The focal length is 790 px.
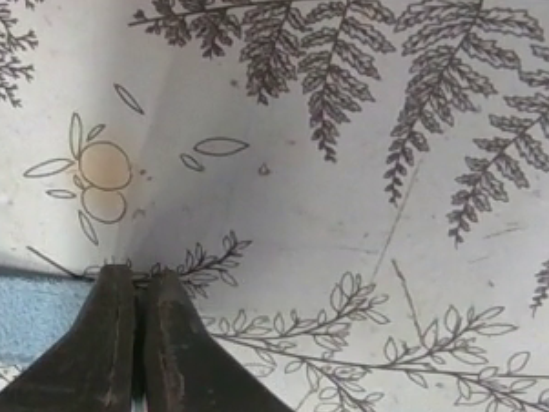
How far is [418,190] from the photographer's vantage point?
0.449 ft

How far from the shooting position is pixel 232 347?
0.155 m

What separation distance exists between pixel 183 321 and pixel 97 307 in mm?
14

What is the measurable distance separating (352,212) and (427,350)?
0.100ft

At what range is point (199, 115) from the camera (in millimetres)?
136

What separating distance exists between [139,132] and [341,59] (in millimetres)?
37

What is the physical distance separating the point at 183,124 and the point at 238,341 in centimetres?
4.5

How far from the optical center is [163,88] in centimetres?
13.5

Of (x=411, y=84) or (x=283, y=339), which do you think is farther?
(x=283, y=339)

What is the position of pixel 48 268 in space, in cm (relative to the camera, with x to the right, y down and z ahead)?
(-4.5, 1.3, 15.3)

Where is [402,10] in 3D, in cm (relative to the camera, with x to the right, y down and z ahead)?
(1.9, -3.0, 12.5)

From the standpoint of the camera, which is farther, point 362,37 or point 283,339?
point 283,339

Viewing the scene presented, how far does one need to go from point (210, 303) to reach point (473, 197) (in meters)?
0.051

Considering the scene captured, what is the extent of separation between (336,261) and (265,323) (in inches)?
0.75

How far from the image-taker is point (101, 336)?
4.09 inches

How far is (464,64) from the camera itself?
12.8cm

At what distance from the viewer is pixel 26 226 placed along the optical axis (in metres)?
0.150

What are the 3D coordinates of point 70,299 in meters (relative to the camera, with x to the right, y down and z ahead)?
(-0.041, 0.019, 0.153)

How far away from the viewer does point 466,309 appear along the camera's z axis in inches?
5.71

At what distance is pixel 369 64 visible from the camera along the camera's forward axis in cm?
12.9
